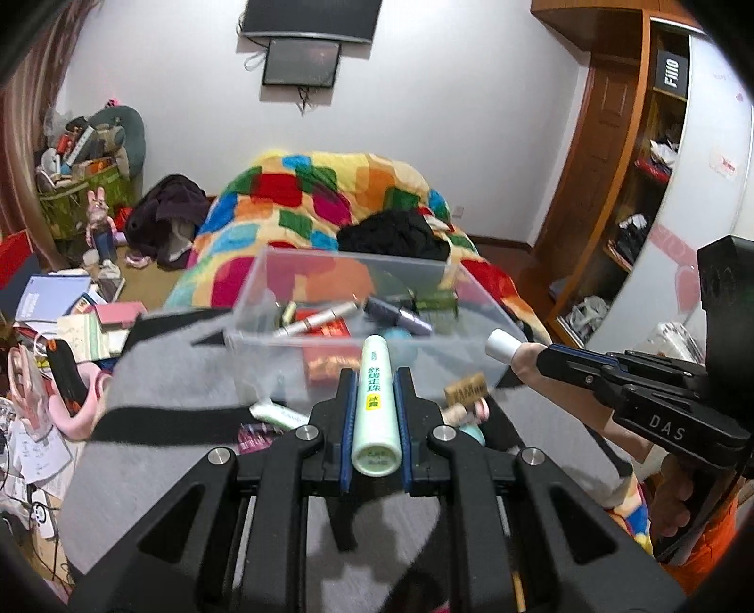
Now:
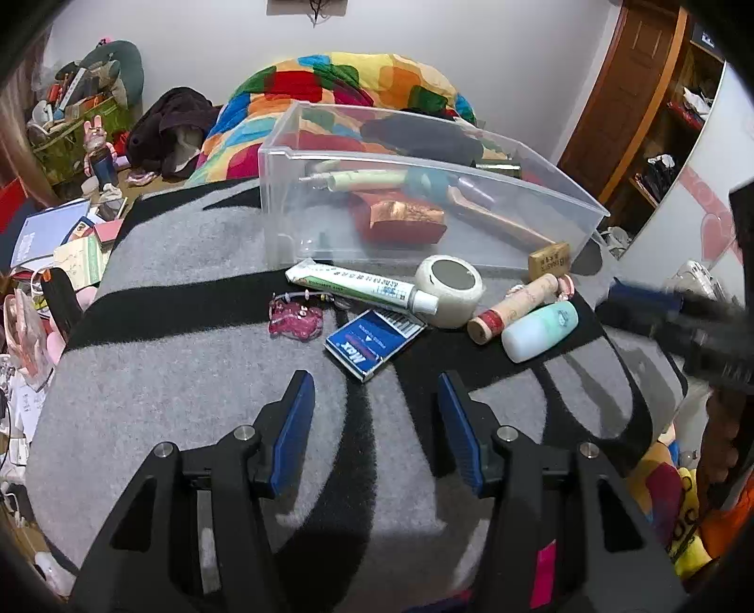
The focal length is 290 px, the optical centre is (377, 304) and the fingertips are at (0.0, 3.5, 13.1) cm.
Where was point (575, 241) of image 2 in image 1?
[497, 368]
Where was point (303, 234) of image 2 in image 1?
[265, 378]
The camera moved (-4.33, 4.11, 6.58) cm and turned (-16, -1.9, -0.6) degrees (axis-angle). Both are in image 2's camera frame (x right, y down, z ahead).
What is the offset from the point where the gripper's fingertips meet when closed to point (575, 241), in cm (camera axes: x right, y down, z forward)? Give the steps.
In image 1: (497, 368)
Lens distortion: too large to triangulate
Depth by eye ~ 19.4 cm
Right of the camera ~ 16.2 cm
Down from the camera ~ -5.1 cm
Offset = (right, down, depth) - fingertips = (16.2, -5.1, 19.4) - (0.0, 3.5, 13.1) = (16.2, -8.6, 6.3) cm
Between the fingers? no
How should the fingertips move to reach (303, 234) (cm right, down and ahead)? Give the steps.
In image 1: (265, 378)
Lens distortion: too large to triangulate
Depth by eye ~ 16.0 cm
Right of the camera ~ -4.2 cm
Down from the camera ~ -4.0 cm
Offset = (right, down, depth) - fingertips = (-4.2, -4.0, 16.0) - (0.0, 3.5, 13.1) = (-4.2, -7.5, 2.9) cm
Between the fingers? no
